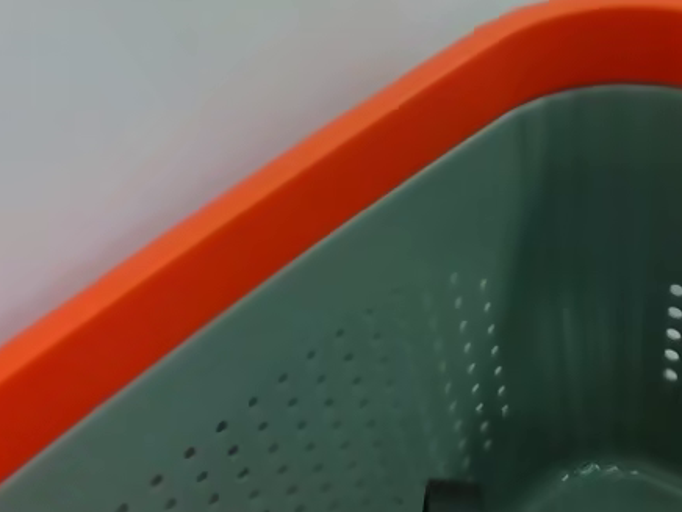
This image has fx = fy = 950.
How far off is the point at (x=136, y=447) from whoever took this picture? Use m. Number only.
0.216
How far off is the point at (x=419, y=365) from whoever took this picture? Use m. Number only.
0.278
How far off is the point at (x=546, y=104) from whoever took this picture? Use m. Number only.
0.256
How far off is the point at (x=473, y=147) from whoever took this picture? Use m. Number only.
0.251
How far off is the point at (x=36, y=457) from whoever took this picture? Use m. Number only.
0.199
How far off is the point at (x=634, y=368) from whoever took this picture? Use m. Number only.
0.316
